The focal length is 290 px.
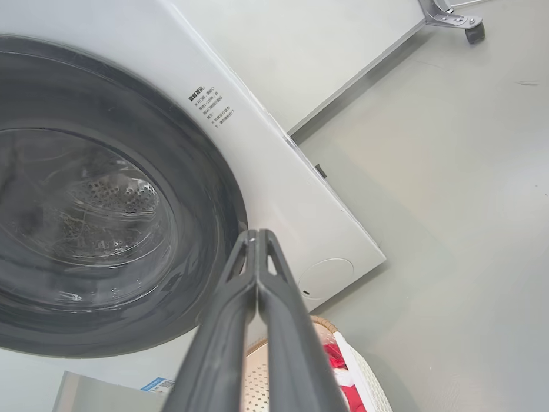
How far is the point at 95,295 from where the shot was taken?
1.591ft

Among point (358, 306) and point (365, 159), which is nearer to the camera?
point (358, 306)

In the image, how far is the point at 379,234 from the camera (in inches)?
26.35

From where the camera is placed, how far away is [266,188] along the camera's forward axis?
425 millimetres

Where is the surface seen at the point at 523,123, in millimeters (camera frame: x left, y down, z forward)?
(-511, -168, 602)

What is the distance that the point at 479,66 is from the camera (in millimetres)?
788

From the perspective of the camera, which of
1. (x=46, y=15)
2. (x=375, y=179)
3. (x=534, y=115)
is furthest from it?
(x=375, y=179)

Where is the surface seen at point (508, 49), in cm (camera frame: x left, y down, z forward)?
(-59.6, -40.0, 75.6)

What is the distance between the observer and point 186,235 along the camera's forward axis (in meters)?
0.436

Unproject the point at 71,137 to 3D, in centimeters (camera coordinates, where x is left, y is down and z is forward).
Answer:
(26.0, -8.8, 36.9)

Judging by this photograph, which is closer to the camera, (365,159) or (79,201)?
(79,201)

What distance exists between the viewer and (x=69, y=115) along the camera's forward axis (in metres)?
0.325

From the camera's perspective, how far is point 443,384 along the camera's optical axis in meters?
0.411

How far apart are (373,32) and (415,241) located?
2.338 feet

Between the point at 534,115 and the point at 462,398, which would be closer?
the point at 462,398

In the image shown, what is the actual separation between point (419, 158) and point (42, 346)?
88.4cm

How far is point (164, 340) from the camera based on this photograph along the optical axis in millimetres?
501

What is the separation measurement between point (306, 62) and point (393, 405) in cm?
96.9

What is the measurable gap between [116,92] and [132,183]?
147 mm

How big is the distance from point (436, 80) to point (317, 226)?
0.688 metres

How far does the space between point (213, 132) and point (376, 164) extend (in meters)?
0.586

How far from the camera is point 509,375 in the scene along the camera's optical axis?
369mm

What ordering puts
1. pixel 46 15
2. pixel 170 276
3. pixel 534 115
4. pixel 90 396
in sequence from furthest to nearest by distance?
pixel 90 396
pixel 534 115
pixel 170 276
pixel 46 15
